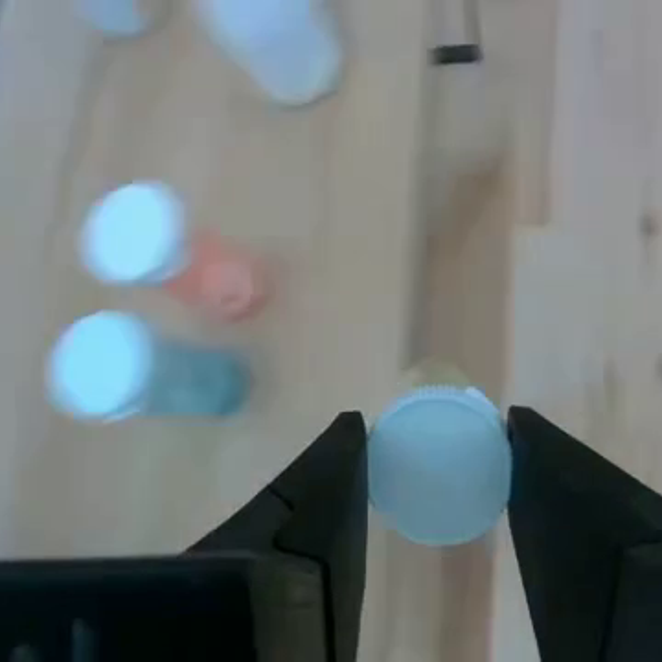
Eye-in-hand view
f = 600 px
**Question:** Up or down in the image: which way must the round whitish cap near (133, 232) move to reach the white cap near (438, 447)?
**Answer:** Down.

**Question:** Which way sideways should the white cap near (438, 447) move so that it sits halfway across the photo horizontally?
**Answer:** Left.

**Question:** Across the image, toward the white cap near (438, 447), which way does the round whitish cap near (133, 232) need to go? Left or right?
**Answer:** Right.

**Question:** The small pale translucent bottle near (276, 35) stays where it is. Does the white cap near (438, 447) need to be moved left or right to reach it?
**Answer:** Left.

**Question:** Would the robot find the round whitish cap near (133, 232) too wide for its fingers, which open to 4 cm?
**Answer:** No.

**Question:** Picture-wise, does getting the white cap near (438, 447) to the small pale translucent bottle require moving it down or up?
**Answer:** Up.

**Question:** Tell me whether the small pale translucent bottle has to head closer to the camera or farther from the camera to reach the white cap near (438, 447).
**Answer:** Closer.

